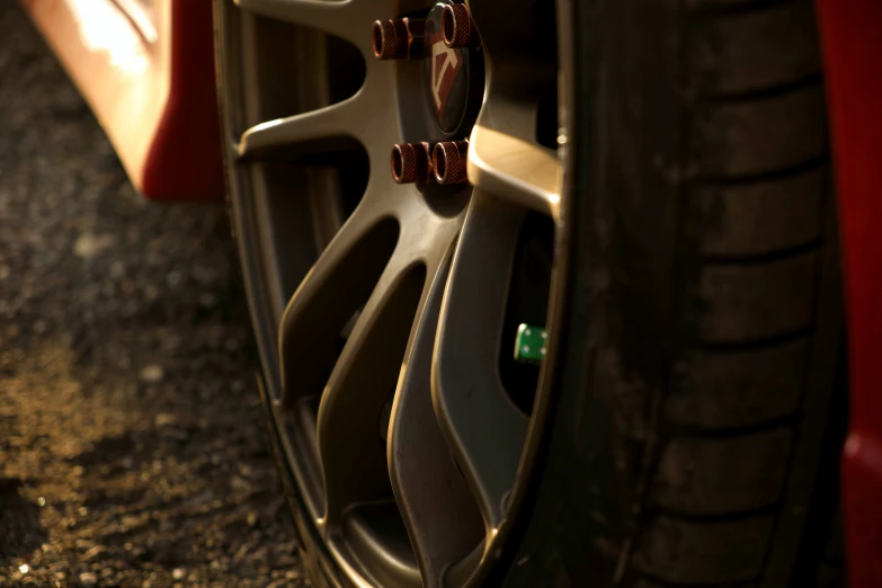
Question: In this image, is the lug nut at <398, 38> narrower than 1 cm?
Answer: No

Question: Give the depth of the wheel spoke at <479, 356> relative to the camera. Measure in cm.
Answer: Roughly 79.7 cm

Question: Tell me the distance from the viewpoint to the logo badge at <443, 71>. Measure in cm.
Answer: Roughly 88.0 cm

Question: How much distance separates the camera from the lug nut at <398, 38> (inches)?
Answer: Roughly 34.8 in

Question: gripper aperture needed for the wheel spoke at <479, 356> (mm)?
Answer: Roughly 34 mm

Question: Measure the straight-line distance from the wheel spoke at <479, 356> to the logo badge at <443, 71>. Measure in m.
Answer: Roughly 0.168 m

